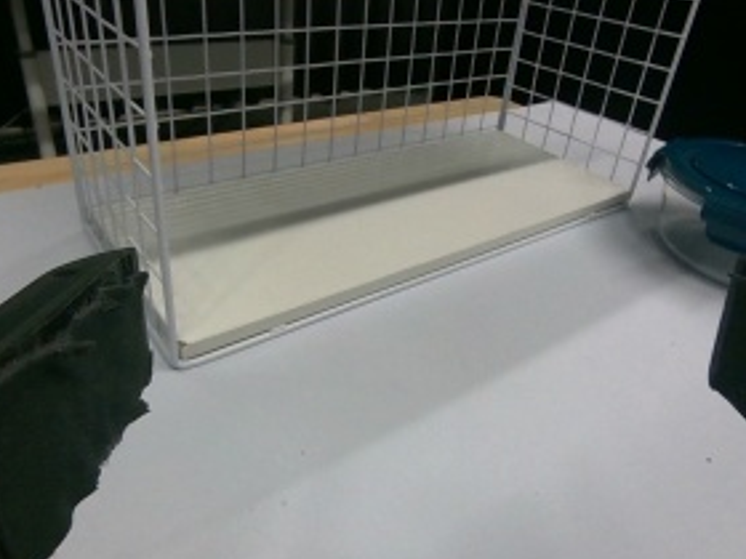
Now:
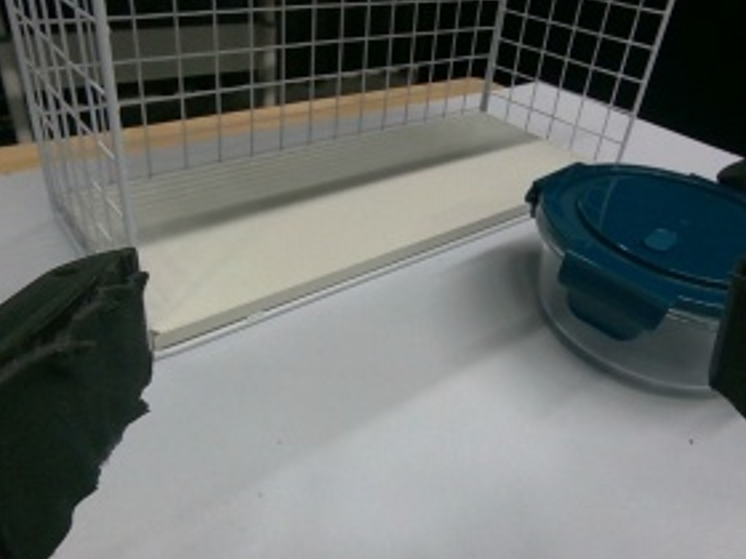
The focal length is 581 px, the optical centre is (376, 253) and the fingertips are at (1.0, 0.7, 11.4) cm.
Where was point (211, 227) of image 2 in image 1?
[236, 241]
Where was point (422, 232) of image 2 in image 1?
[442, 249]
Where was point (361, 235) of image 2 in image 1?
[382, 250]
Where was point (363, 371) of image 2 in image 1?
[386, 383]
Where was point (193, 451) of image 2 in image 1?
[215, 460]
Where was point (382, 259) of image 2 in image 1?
[404, 274]
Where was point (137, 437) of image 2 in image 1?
[157, 446]
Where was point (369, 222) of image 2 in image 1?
[390, 237]
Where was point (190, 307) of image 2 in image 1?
[216, 319]
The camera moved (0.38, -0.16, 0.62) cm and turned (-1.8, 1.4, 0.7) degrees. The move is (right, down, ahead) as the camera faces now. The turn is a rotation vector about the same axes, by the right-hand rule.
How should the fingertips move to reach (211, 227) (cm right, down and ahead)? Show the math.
Match in image 1: (236, 241)
Lens distortion: small
With the camera's turn undone = (236, 241) rotated by (1.8, -1.4, -0.7) degrees = (220, 224)
Parallax in x = 220 - 211 = 9 px, too small to triangulate
Depth by eye ≈ 34.8 cm
Right of the camera = (x - centre x) · depth / focal length = (211 - 376) · 34.8 / 581 = -9.9 cm
Down from the camera = (y - centre y) · depth / focal length = (227 - 253) · 34.8 / 581 = -1.6 cm
From the fingertips = (right, down, depth) - fingertips = (-9.9, -1.6, 34.8) - (1.0, 0.7, 11.4) = (-10.9, -2.3, 23.4) cm
Would closing now pinch that exact spot? no
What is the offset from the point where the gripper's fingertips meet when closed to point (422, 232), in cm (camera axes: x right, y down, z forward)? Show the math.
Match in image 1: (442, 249)
Lens distortion: small
With the camera's turn undone = (442, 249) rotated by (1.8, -1.4, -0.7) degrees = (428, 230)
Parallax in x = 428 - 422 = 6 px, too small to triangulate
Depth by eye ≈ 37.2 cm
Right of the camera = (x - centre x) · depth / focal length = (422 - 376) · 37.2 / 581 = 2.9 cm
Down from the camera = (y - centre y) · depth / focal length = (232 - 253) · 37.2 / 581 = -1.3 cm
From the fingertips = (right, down, depth) - fingertips = (2.9, -1.3, 37.2) - (1.0, 0.7, 11.4) = (1.9, -2.0, 25.8) cm
Would closing now pinch that exact spot? no
